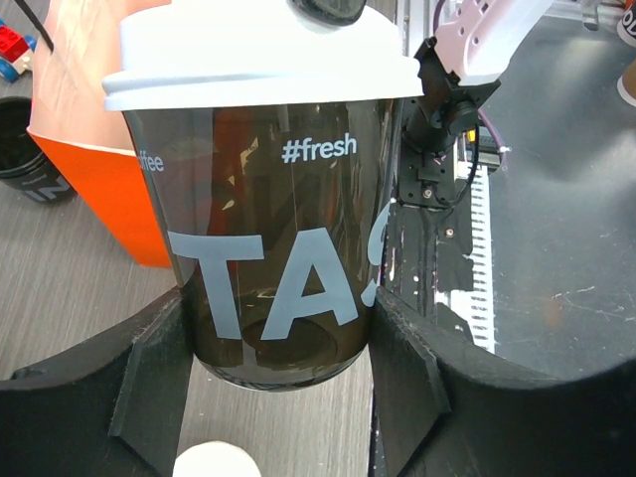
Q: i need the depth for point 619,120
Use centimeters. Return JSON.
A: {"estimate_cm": 62.9}
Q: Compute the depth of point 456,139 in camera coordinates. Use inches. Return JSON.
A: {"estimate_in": 20.4}
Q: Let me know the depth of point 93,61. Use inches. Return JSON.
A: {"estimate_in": 12.5}
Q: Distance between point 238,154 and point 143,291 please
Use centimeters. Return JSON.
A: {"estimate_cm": 41.8}
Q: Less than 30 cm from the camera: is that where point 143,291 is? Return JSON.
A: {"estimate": false}
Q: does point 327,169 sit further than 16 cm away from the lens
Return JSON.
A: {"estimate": false}
